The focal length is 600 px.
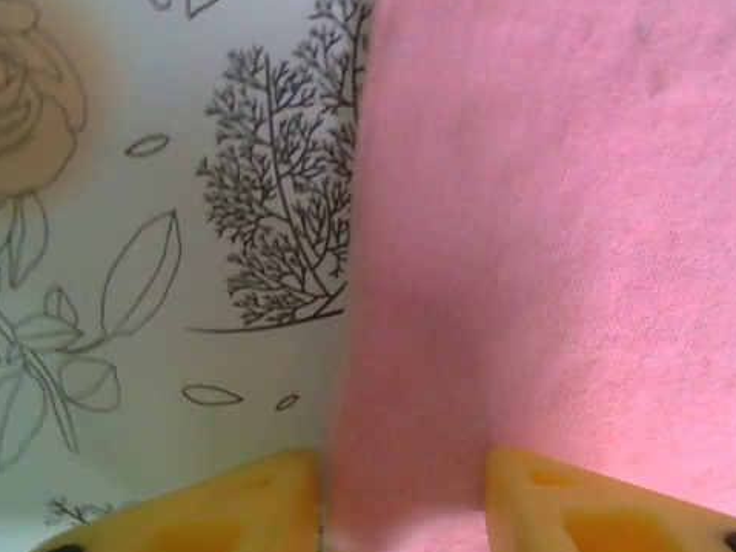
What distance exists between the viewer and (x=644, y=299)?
8.7 centimetres

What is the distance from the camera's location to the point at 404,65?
0.077 meters

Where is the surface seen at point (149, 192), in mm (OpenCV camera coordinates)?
(-30, -11, 83)

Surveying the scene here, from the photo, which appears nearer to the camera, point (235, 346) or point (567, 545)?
point (567, 545)

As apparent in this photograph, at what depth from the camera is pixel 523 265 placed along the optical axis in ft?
0.281

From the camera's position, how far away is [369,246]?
8.4cm

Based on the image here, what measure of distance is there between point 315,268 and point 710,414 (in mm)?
66

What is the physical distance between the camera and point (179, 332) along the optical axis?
0.089 m

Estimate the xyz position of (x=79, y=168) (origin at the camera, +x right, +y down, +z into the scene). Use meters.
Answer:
(-0.039, -0.015, 0.082)

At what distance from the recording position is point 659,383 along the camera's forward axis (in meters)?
0.091

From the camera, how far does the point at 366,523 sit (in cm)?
9.7

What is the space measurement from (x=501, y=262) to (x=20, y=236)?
0.221 ft

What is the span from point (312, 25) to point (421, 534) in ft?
0.261

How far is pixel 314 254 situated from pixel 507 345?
0.104ft

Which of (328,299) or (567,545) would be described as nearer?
(567,545)

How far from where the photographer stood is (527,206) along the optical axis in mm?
83

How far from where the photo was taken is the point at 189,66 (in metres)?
0.078

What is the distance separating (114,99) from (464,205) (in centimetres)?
4.9

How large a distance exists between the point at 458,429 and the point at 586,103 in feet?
0.169

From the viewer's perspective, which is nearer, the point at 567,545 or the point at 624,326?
the point at 567,545

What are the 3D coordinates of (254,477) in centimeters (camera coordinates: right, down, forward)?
(-1.5, 2.7, 8.3)
